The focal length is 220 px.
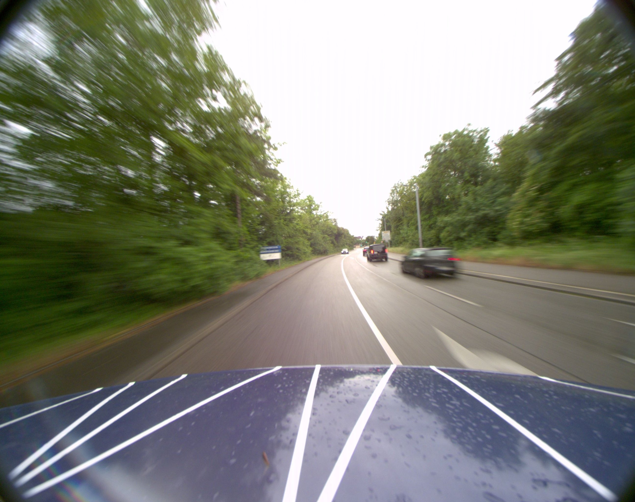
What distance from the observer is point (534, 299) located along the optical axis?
6.65 m

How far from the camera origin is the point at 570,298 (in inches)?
247

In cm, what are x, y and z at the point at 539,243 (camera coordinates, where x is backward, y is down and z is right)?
(-1417, -63, 1404)

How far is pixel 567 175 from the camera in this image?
13321 mm

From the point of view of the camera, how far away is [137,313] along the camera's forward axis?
5.28m

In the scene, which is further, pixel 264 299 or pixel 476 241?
pixel 476 241

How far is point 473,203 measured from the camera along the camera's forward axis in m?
20.4

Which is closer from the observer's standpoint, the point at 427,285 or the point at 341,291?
the point at 341,291

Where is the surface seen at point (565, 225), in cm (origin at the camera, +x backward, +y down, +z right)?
(-1318, -163, 1458)

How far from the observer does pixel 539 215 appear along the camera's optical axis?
46.5ft

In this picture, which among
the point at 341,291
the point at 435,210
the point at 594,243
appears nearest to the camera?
the point at 341,291

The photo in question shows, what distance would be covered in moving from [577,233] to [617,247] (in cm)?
402

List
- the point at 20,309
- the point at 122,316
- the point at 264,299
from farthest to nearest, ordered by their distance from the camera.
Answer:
the point at 264,299 > the point at 122,316 > the point at 20,309

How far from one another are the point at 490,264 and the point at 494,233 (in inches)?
281

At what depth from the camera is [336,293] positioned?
28.8 ft

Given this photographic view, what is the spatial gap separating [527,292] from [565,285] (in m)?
1.39

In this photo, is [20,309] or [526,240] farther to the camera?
[526,240]

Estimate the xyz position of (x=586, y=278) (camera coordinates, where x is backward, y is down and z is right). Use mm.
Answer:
(-8245, 928, 9908)

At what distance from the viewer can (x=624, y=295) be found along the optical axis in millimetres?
6046

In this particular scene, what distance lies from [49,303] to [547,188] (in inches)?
880

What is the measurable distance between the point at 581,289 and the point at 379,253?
15594 mm

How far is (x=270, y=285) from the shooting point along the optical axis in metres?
10.4

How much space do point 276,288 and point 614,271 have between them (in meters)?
12.2
